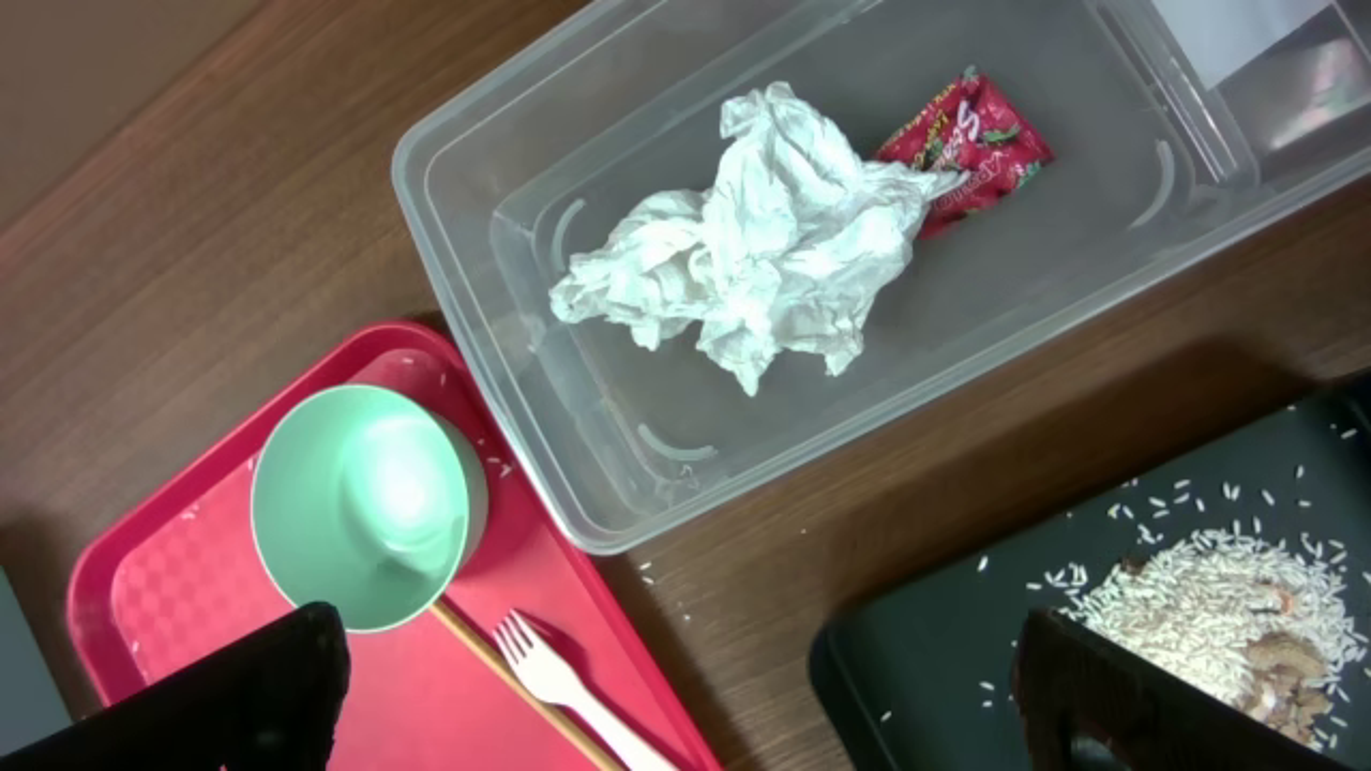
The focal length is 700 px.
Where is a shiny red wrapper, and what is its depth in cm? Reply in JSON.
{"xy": [969, 135], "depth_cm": 30.7}
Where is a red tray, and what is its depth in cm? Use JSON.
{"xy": [168, 592], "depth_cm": 40.8}
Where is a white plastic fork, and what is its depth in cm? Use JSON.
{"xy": [545, 673], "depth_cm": 35.6}
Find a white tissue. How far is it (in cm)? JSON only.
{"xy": [763, 255], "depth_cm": 30.5}
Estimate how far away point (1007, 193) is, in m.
0.307
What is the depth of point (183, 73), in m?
0.416
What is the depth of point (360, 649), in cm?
38.2
